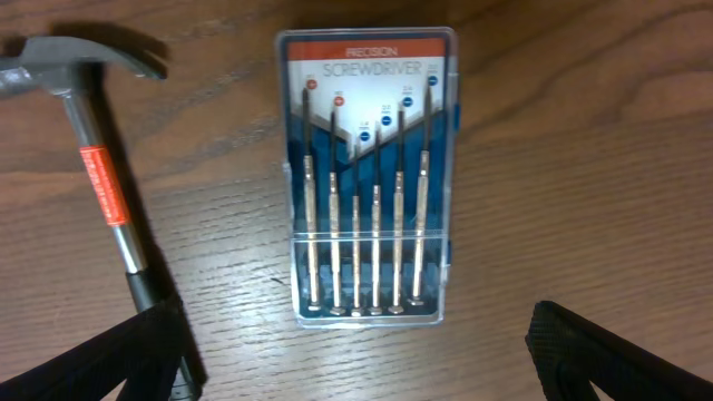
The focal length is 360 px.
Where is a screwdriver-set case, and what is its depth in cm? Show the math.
Pixel: (370, 78)
Endpoints: (366, 29), (375, 325)
Size in pixels = sqrt((375 - 366)^2 + (325 - 29)^2) = 296 px
Real size ≈ 13.3 cm
Distance = focal length * real size / size in pixels = 360 * 13.3 / 296 = 16.2 cm
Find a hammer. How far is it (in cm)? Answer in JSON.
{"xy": [50, 65], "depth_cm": 13.7}
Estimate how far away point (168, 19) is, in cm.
14.7
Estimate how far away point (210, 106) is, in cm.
15.7
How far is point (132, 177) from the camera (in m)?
0.17
